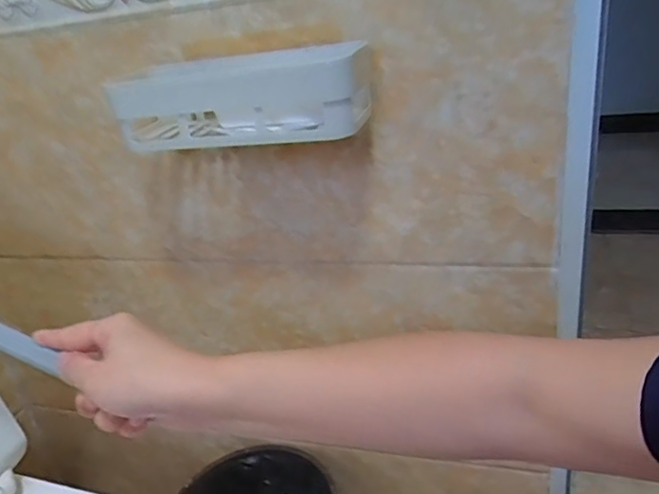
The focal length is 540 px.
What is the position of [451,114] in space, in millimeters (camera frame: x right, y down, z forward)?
(117, -127, 522)

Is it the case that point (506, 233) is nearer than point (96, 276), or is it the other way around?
point (506, 233)

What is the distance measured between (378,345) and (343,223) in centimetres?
27.9

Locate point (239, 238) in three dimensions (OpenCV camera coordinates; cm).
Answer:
(-11.0, -1.0, 65.6)

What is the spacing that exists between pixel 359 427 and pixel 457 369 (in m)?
0.072

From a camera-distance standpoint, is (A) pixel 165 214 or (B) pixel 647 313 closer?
(A) pixel 165 214

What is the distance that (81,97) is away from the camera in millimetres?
610

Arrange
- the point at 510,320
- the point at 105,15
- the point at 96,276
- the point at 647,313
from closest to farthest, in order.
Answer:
the point at 105,15, the point at 510,320, the point at 96,276, the point at 647,313

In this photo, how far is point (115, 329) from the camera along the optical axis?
36.9 cm

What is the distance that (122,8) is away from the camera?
1.770ft

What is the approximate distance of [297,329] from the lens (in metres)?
0.698

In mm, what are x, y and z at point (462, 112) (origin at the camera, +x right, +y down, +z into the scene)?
(127, -129, 518)

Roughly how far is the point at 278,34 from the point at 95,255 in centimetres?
40.3

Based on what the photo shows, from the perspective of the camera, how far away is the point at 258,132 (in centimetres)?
47.6

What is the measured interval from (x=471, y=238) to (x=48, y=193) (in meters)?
0.532

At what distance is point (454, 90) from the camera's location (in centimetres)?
50.9

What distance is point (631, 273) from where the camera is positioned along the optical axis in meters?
1.541

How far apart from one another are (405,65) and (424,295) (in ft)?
0.864

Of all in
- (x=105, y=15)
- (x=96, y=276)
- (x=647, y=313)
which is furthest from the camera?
(x=647, y=313)

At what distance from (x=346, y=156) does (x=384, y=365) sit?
0.288 meters

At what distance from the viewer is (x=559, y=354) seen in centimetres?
32.3

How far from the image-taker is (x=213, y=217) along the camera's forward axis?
0.652 m

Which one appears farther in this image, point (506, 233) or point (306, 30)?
point (506, 233)
